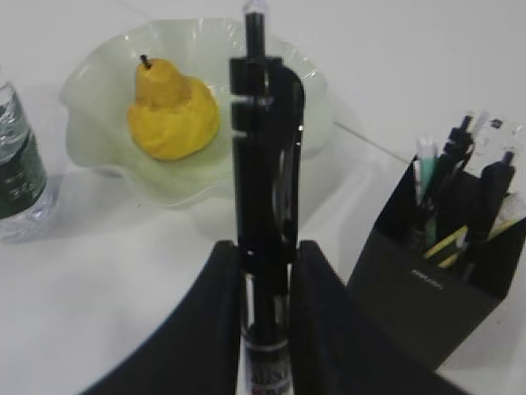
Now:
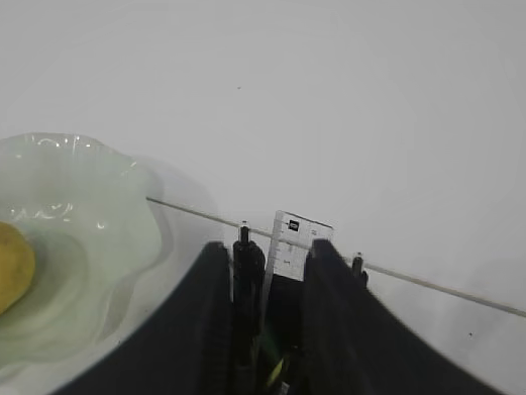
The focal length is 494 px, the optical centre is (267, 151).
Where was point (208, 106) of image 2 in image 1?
[365, 45]
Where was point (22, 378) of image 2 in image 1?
[195, 209]
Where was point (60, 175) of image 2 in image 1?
hidden
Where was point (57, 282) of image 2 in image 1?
[227, 147]
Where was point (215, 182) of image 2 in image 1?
[366, 108]
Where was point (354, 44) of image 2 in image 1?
[509, 27]
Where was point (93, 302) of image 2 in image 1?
hidden
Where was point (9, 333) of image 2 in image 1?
[187, 174]
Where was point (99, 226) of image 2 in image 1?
hidden
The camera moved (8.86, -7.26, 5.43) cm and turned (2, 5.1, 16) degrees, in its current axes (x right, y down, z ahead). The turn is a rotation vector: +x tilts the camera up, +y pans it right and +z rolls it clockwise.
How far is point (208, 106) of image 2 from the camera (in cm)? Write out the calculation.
In image 1: (365, 45)
Lens distortion: small
Corrected for the turn = (365, 45) rotated by (-2, -5.1, -16) degrees = (290, 47)
Disparity in x = 290 - 208 = 82 px
Pixels from centre = 290 - 267 = 23 px
Depth = (focal length × move right - pixels from centre × move ahead) / disparity = (494 × 8.86 - 23 × 5.43) / 82 = (4376.84 - 124.89) / 82 = 4251.95 / 82 = 51.9 cm
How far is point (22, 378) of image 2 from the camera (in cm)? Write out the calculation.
In image 1: (195, 209)
Lens distortion: small
Corrected for the turn = (195, 209) rotated by (-2, -5.1, -16) degrees = (171, 252)
Disparity in x = 171 - 22 = 149 px
Pixels from centre = 171 - 267 = -96 px
Depth = (focal length × move right - pixels from centre × move ahead) / disparity = (494 × 8.86 - (-96) × 5.43) / 149 = (4376.84 - (-521.28)) / 149 = 4898.12 / 149 = 32.9 cm
